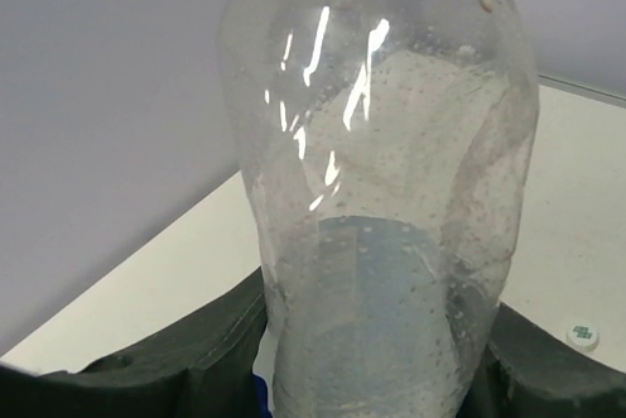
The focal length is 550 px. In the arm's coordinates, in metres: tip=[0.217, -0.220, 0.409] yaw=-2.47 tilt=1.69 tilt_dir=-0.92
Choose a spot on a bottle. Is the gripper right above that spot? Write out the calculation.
Bottle: at (367, 297)
Spot straight below the gripper: below the image
Gap right in the image ≈ 0.010 m
Gap up in the image ≈ -0.052 m, after correcting for the viewing angle (in raw pixels, the point is above the landing spot)
Image right, in the arm's axes = (cos(yaw), sin(yaw)) = (cos(-2.47), sin(-2.47)) = (-0.783, -0.622)
Image up, in the arm's axes = (-sin(yaw), cos(yaw)) = (0.622, -0.783)
Move = gap right × image right + gap up × image up = 0.010 × (-0.783, -0.622) + (-0.052) × (0.622, -0.783) = (-0.040, 0.034) m
Goal = tip + move = (0.217, -0.220) + (-0.040, 0.034) = (0.177, -0.186) m
Distance to move = √((-0.040)² + 0.034²) = 0.052 m
Lined up (within 0.02 m)? 0.052 ≥ 0.02, so no
